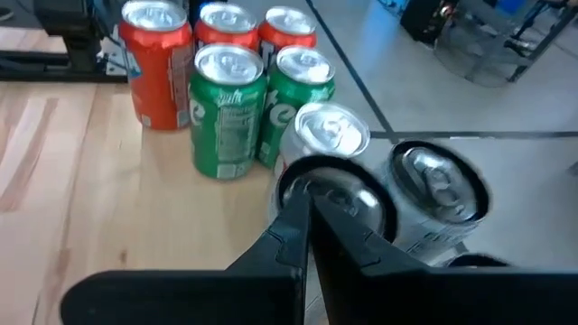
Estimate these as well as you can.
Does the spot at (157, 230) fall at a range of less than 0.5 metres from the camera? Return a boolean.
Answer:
True
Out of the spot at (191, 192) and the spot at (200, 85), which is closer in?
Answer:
spot at (200, 85)
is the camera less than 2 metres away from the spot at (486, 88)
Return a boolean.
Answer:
False
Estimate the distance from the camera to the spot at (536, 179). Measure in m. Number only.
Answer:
1.99
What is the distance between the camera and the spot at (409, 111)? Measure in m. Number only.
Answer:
2.23
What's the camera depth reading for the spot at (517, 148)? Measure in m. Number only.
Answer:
2.20
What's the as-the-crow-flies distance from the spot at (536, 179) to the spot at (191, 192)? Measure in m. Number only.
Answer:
2.49
